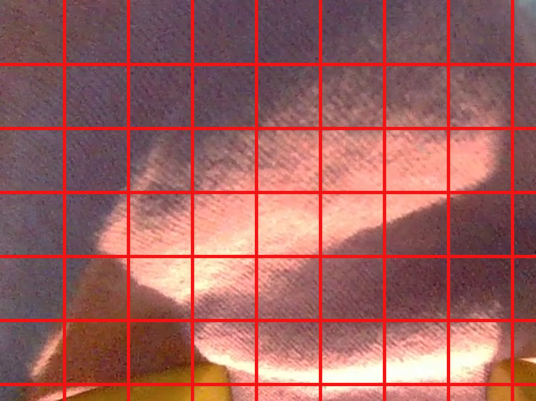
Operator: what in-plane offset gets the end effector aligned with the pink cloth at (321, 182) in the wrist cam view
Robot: 0.4 cm left, 4.4 cm up
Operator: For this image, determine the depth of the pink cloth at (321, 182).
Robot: roughly 6.6 cm
